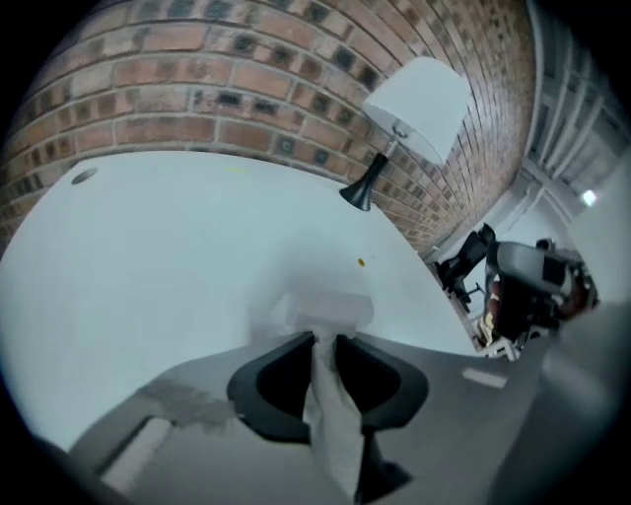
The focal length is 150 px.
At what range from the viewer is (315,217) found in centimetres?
23.6

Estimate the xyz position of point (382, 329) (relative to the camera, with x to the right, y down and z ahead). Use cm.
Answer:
(7.2, 8.3, 15.2)

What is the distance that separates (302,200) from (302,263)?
0.463 ft

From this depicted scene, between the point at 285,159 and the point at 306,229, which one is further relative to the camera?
the point at 285,159

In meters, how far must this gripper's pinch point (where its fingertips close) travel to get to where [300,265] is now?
0.072

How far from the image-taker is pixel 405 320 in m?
0.179

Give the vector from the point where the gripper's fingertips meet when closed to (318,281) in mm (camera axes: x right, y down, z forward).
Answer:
(-8, -27, 47)

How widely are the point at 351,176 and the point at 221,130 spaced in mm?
377

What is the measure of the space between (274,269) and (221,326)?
0.069 m

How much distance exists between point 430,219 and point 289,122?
3.689ft

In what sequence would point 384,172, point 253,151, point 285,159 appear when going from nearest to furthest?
point 253,151, point 285,159, point 384,172

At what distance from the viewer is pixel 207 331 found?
84 millimetres

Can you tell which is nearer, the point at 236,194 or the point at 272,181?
the point at 236,194

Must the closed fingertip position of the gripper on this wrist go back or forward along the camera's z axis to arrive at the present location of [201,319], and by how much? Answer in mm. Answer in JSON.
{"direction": "back", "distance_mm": 23}

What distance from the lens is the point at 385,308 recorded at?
0.177 meters

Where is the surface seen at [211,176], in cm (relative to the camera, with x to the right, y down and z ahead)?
(-17.1, -12.9, 19.1)

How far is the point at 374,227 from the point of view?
1.045ft

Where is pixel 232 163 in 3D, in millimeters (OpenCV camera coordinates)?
(-171, -186, 243)

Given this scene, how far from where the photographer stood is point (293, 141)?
0.983 feet

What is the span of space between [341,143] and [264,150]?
7.90 inches

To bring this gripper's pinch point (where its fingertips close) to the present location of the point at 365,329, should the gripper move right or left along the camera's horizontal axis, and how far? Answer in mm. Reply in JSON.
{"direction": "right", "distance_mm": 41}

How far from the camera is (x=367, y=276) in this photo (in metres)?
0.198

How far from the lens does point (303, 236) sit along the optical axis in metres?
0.192

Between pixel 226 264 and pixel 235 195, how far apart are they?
0.385 feet

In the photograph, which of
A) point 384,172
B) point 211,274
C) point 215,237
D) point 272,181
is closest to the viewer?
point 211,274

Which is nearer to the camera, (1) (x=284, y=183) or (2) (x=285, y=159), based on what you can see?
(1) (x=284, y=183)

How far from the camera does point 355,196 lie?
1.133ft
